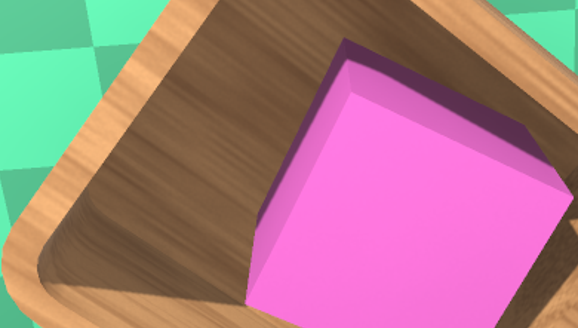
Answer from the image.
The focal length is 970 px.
- Depth order question: does the tray seen at 224,152 come after the cube seen at 402,217 going away from the camera? True or false?
- true
- Check which of the spot at pixel 470,169 and the spot at pixel 261,178 is farther from the camera.
- the spot at pixel 261,178
- distance from camera to the spot at pixel 317,18? Use mm.
- around 205 millimeters
- Work out how far the spot at pixel 228,134 is from the camera's viewpoint. Use mm.
- around 214 millimeters
- Is the spot at pixel 55,24 at less than 500 millimeters from the camera? True or false?
- true
- Please give distance of the cube seen at 402,217 from the tray seen at 224,152. Use mm.
- around 57 millimeters
- What's the distance to the spot at pixel 181,270 from the camera position? Use mm.
- around 222 millimeters
